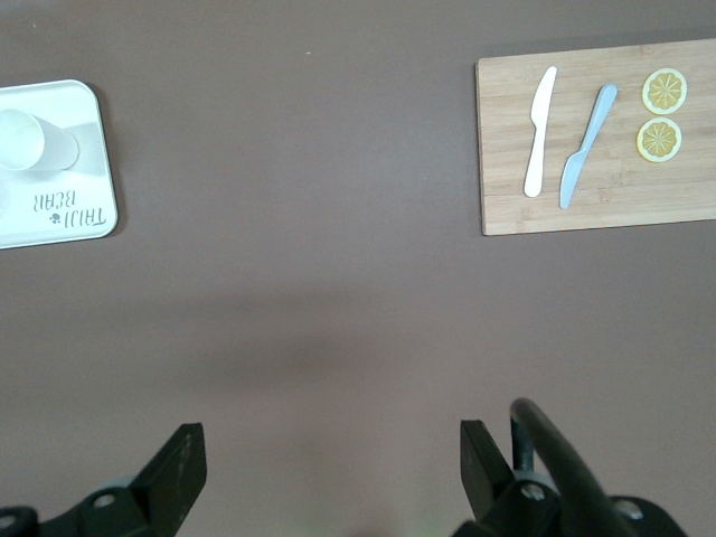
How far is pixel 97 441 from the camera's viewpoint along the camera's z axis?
66.7cm

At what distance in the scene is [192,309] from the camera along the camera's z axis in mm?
640

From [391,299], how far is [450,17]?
0.40 meters

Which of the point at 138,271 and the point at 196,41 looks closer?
the point at 196,41

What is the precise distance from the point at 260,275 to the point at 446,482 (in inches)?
16.77

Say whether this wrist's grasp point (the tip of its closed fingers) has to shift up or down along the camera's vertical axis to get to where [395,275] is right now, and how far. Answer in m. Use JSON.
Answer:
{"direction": "up", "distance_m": 0.052}

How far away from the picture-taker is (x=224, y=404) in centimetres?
65.6

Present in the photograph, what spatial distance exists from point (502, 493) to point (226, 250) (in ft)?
1.89

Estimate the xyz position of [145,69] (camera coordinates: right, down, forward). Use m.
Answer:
(-0.301, -0.281, 0.601)

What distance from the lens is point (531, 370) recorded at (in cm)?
63.9

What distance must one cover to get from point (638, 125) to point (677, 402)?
1.341 feet

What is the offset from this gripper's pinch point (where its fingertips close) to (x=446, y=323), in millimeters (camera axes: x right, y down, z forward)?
(137, 19, 470)

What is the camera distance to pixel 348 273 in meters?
0.63

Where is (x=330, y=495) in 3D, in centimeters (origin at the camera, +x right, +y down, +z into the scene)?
(-4.7, 35.0, 67.0)

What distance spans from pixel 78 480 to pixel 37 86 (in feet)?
1.95

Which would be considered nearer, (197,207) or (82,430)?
(197,207)

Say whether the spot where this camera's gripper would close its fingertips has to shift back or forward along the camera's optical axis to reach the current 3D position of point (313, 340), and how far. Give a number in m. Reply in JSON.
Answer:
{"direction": "forward", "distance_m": 0.477}

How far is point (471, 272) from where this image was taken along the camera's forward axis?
623 millimetres

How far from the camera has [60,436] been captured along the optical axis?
26.28 inches

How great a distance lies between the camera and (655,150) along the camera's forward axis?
1.923ft

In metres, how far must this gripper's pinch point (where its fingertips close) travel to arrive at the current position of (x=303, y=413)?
0.52

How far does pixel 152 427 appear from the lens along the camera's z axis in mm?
662

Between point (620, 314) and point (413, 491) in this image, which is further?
point (413, 491)

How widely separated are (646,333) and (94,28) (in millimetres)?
897

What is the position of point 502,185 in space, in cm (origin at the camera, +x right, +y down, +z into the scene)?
(19.7, -11.8, 59.9)
